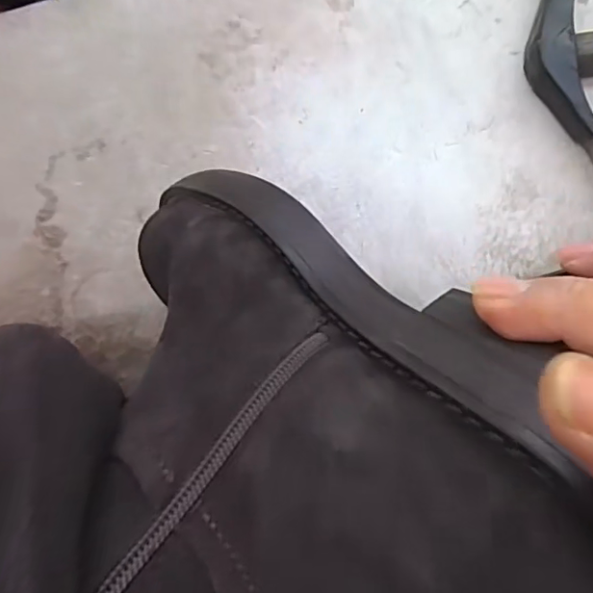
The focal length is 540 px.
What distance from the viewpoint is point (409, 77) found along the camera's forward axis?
310 mm

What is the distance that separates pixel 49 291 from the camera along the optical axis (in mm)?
329

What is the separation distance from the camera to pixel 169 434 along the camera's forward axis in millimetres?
163

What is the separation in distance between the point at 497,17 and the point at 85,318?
307 mm

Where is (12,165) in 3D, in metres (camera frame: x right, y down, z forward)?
(-0.168, -0.082, 0.328)

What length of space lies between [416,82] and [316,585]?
0.905ft

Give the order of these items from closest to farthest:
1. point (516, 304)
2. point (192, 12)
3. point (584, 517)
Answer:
point (584, 517) < point (516, 304) < point (192, 12)

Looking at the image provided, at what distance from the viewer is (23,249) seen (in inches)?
12.89

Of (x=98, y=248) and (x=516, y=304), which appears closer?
(x=516, y=304)

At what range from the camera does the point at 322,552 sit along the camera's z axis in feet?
0.416

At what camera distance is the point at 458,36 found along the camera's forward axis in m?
0.307

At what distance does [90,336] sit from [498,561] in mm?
264

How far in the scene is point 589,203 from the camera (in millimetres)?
304

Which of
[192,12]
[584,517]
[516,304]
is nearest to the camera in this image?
[584,517]

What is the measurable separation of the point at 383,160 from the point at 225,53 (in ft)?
0.384

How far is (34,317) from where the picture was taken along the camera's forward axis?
1.076 feet

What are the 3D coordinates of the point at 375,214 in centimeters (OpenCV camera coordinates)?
(4.9, -5.2, 31.9)

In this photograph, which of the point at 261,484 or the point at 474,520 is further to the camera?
the point at 261,484

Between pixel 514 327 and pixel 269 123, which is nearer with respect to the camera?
pixel 514 327

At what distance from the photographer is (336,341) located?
175mm

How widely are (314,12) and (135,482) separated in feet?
0.919

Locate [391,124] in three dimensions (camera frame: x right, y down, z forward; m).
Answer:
(0.059, -0.107, 0.313)

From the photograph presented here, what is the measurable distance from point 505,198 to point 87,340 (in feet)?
0.846
